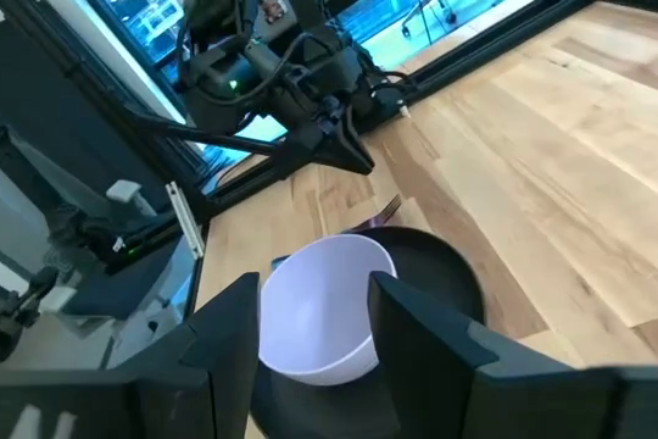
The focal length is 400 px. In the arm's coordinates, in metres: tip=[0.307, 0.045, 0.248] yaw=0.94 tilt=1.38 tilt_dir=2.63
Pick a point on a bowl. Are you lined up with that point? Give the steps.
Bowl: at (316, 349)
Where the gripper would land if lowered vertically: below the picture
Error right in the picture: about -0.113 m
Error up in the picture: about 0.174 m
Picture right, in the arm's axes = (cos(yaw), sin(yaw)) = (cos(0.94), sin(0.94)) = (0.590, 0.808)
Picture up, in the arm's axes = (-sin(yaw), cos(yaw)) = (-0.808, 0.590)
Move = error right * picture right + error up * picture up = -0.113 * (0.590, 0.808) + 0.174 * (-0.808, 0.590) = (-0.207, 0.011) m
New position = tip + move = (0.307, 0.045) + (-0.207, 0.011) = (0.100, 0.056) m
Distance to move = sqrt((-0.207)^2 + 0.011^2) = 0.207 m
Lined up (within 0.02 m)? 0.207 >= 0.02, so no
